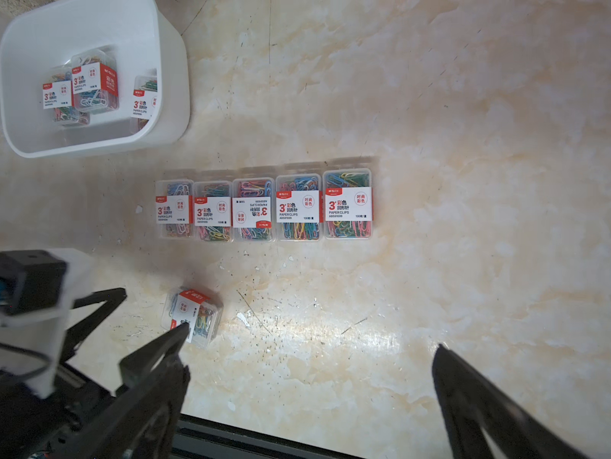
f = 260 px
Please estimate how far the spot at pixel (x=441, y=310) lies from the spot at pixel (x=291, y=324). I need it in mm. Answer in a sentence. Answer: The spot at pixel (x=441, y=310) and the spot at pixel (x=291, y=324) sit about 170mm from each other.
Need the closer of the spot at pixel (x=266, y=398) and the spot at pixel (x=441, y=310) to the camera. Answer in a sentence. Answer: Looking at the spot at pixel (x=266, y=398) and the spot at pixel (x=441, y=310), what sits nearer the lens is the spot at pixel (x=441, y=310).
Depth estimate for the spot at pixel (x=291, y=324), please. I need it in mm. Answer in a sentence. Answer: Looking through the camera, the spot at pixel (x=291, y=324) is about 317mm away.
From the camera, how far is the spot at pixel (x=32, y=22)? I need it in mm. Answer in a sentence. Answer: The camera sees the spot at pixel (x=32, y=22) at a depth of 318mm.
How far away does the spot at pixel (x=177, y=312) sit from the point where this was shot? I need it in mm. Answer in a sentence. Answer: The camera depth at the spot at pixel (x=177, y=312) is 326mm.
